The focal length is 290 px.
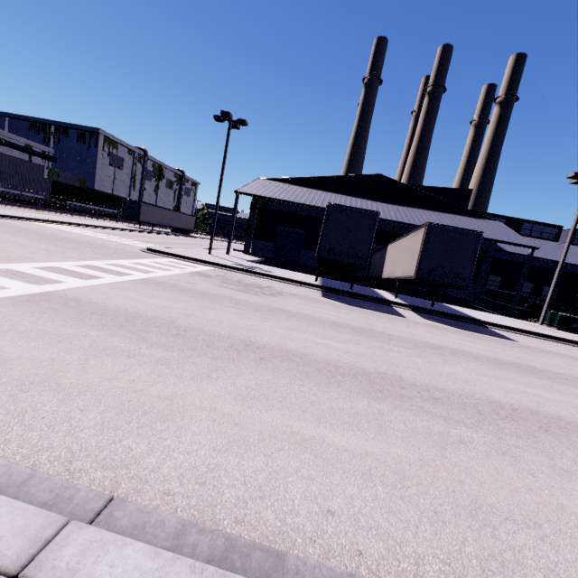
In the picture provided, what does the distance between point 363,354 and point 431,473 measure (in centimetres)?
368

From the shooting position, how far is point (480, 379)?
6.79m

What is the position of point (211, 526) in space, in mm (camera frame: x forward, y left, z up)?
(2186, 584, -1800)

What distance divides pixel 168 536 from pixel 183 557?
0.40 metres

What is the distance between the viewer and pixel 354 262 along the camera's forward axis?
1434cm

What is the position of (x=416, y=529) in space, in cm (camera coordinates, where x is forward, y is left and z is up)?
(252, -111, -210)

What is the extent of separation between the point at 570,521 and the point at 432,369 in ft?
12.8

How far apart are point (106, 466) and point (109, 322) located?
3816 mm

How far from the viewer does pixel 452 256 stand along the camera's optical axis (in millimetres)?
14055

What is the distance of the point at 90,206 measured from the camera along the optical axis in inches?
1797

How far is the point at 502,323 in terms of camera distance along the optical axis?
16.2 metres

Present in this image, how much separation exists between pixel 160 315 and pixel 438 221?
2463 centimetres

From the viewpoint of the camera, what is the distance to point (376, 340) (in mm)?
8312

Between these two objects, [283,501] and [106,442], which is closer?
[283,501]

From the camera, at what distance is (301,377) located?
16.4 ft

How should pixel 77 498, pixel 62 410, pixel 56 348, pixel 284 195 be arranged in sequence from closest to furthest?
pixel 77 498 → pixel 62 410 → pixel 56 348 → pixel 284 195

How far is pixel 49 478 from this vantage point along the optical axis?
2230 millimetres

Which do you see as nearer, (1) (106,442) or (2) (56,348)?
(1) (106,442)

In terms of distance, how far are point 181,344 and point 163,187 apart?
8219cm

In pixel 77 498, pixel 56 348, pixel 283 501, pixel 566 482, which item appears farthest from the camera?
pixel 56 348

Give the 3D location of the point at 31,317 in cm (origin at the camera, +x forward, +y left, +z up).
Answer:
(520, 464, -51)

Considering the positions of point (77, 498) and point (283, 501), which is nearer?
point (77, 498)

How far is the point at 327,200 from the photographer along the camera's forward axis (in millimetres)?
25734
